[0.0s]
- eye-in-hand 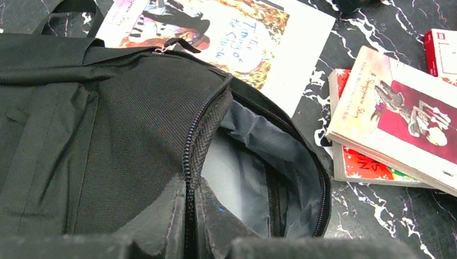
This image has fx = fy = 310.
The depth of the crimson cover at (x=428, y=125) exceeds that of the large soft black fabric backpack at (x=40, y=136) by 5.9 cm.
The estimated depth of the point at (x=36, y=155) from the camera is 28.3 cm.
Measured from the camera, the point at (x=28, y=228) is 26.1 cm away.
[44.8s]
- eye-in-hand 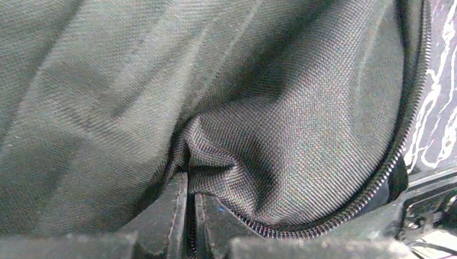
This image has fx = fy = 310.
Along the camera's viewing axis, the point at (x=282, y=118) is 15.2 cm out.
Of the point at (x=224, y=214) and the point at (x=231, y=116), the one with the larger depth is the point at (x=231, y=116).
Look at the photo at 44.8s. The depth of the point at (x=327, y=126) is 15.8 cm.
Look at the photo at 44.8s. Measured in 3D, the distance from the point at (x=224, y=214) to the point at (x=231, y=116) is 6.9 cm.
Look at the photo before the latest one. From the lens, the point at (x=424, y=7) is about 45.7 cm away.
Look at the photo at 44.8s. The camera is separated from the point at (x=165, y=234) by 7.6 cm.
